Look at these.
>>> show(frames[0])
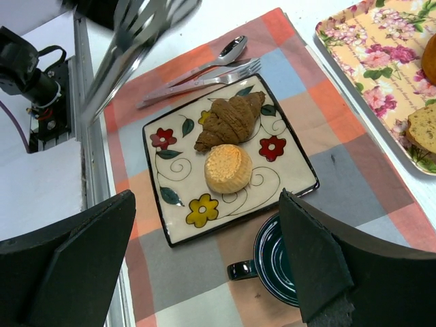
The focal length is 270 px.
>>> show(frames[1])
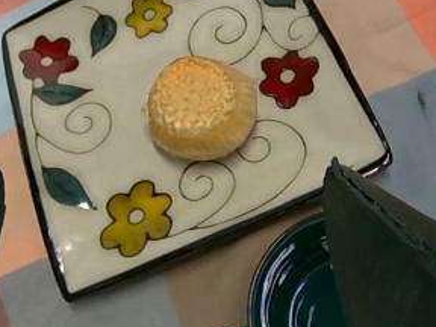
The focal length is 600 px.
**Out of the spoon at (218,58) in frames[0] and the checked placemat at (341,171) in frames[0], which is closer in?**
The checked placemat

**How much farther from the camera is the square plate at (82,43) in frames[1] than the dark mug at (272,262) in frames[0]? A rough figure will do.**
176 millimeters

